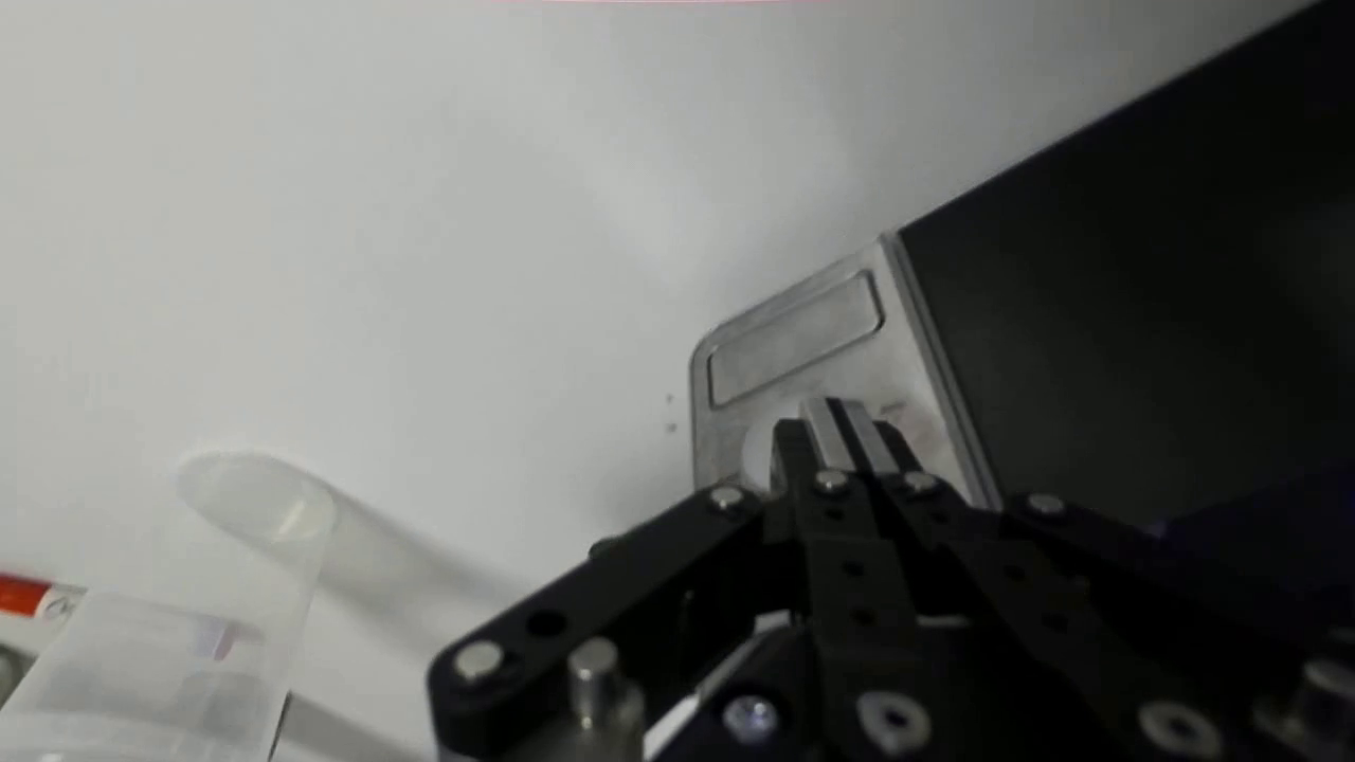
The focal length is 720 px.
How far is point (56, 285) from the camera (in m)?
0.265
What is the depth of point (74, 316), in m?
0.276
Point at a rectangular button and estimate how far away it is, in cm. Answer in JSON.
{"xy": [796, 339], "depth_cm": 22.9}
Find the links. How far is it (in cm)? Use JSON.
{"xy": [609, 577], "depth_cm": 10.3}
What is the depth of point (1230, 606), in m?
0.096
